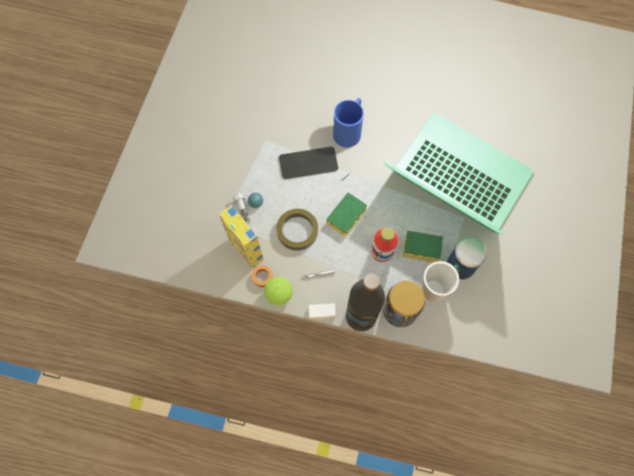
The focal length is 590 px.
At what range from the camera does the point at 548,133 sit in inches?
62.21

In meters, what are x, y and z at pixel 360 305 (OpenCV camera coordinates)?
(0.090, 0.139, 1.204)

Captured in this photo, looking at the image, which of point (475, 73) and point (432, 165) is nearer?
point (432, 165)

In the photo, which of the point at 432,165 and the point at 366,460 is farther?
the point at 432,165

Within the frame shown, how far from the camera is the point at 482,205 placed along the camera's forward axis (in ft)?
4.89

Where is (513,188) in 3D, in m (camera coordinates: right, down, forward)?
(0.516, -0.130, 1.509)

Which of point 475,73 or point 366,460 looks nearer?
point 366,460

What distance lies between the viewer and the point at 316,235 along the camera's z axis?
4.762 feet

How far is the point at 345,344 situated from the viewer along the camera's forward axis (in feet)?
7.35

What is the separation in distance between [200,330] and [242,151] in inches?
37.14

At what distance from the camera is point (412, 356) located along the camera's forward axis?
2222mm

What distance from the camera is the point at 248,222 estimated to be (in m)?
1.47

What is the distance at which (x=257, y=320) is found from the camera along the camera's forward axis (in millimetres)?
2275

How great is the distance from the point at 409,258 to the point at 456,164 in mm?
291

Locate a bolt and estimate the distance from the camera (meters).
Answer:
[241,206], 1.480 meters

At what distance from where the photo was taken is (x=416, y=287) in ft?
4.29

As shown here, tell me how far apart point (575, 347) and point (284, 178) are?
83.5cm

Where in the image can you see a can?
(467, 257)

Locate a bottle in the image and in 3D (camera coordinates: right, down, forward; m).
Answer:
(364, 303), at (0.098, 0.134, 1.195)

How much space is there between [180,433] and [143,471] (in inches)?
6.77

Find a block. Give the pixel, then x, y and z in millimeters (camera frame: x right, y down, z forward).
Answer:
[322, 311], at (12, 173, 1388)
